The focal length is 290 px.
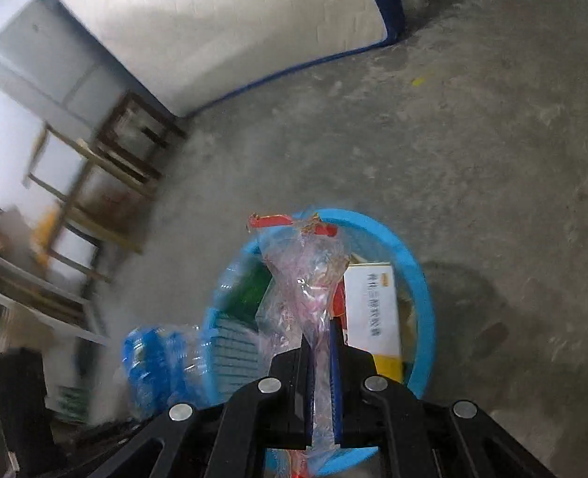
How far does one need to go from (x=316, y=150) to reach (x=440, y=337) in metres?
0.512

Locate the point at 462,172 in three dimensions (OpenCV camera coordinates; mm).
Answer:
(283, -120, 423)

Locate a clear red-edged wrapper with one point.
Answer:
[299, 287]

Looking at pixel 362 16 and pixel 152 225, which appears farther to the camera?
pixel 152 225

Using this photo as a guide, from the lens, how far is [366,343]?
0.199 metres

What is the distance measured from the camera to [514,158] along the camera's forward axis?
0.370 metres

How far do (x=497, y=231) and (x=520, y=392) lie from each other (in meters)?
0.232

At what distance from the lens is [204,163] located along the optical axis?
108.7 cm

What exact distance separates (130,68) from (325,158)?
5.036ft

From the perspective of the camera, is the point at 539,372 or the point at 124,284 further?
the point at 124,284

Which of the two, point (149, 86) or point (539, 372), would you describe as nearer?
point (539, 372)

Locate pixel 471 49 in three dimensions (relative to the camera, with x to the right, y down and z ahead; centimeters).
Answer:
(45.9, -53.0, 54.4)

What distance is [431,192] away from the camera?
1.453ft

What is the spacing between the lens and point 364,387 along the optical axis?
0.071 metres

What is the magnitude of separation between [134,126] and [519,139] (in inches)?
58.00

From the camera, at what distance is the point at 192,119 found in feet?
5.108

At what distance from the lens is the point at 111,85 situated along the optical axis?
4.576ft

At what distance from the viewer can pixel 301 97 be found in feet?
2.876
